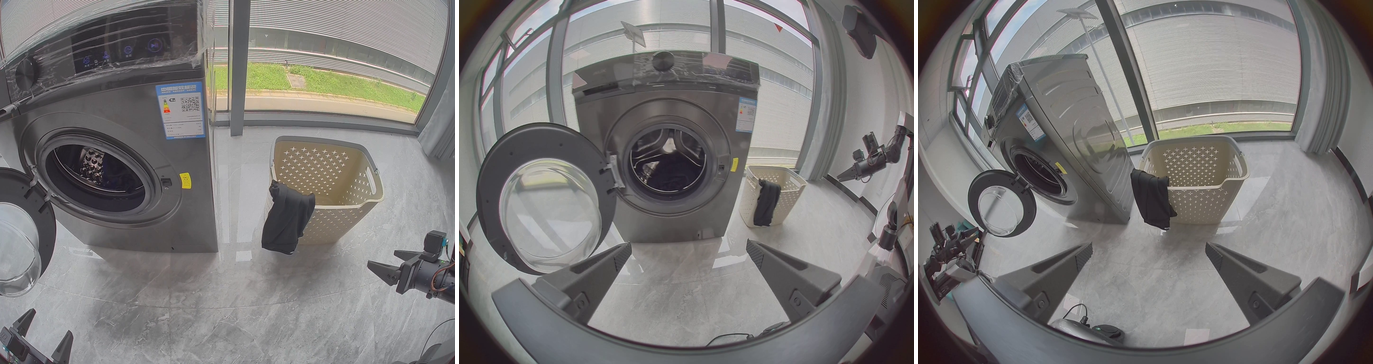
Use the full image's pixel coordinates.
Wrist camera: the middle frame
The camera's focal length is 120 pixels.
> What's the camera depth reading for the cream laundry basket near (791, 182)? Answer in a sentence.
In this image, the depth of the cream laundry basket near (791, 182) is roughly 0.710 meters.
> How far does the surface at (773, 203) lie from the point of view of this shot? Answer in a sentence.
Along the camera's viewing axis, the surface at (773, 203) is 0.549 meters out.
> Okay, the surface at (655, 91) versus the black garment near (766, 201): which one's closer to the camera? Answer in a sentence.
For the surface at (655, 91) versus the black garment near (766, 201), closer to the camera is the surface at (655, 91).
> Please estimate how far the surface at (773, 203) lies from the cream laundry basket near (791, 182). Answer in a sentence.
The actual distance between the surface at (773, 203) and the cream laundry basket near (791, 182) is close to 0.355 meters.
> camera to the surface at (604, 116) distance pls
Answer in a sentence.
The distance from the camera to the surface at (604, 116) is 0.301 meters.
